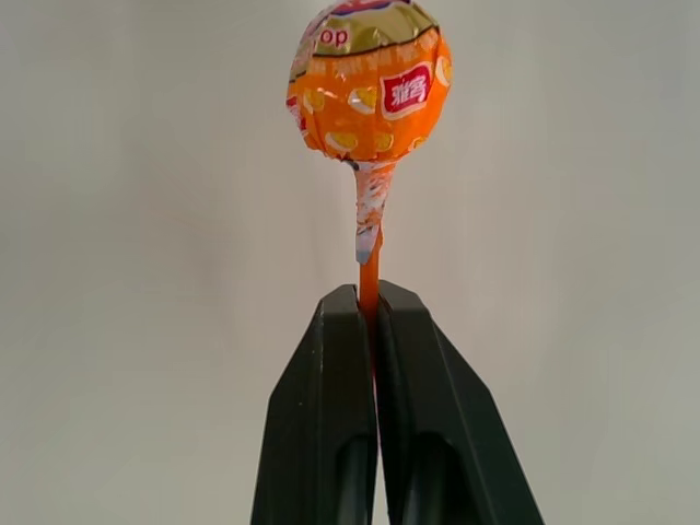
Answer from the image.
Q: Distance, the spot at (x=380, y=283) to the spot at (x=371, y=243) (m)? Round it. Tell me briefly.
A: Best guess: 0.01 m.
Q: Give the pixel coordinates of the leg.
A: No leg in view, so I can't say.
Q: Depth estimate for the spot at (x=335, y=345), please. Give it in m. Round it. Tell me briefly.
A: The camera is 0.07 m from the spot at (x=335, y=345).
Q: What is the Euclidean distance between the spot at (x=387, y=33) and the orange lollipop near (x=371, y=82) (m)? Round it. Tell me briefly.
A: ~0.01 m
